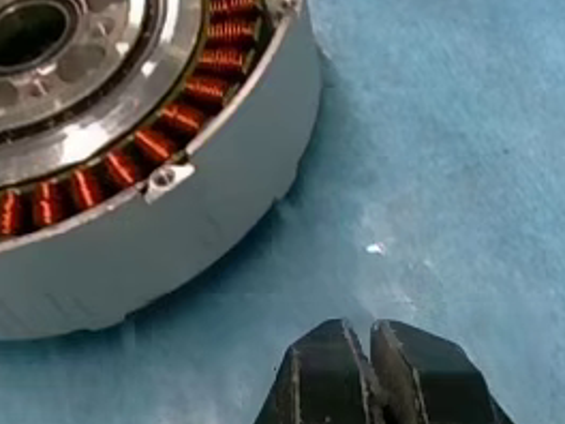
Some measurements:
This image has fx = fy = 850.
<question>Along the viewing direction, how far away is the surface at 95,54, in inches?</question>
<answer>5.1 in from the camera.</answer>
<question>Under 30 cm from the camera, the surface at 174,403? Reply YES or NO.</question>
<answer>YES.</answer>
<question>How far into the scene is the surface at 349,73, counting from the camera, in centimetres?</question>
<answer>15.8 cm, roughly.</answer>
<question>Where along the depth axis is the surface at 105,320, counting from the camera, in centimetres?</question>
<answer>Maybe 12.5 cm.</answer>
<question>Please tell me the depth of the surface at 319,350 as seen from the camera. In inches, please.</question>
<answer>I'd estimate 3.3 in.</answer>
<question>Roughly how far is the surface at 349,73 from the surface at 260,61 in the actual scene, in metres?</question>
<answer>Roughly 0.033 m.</answer>
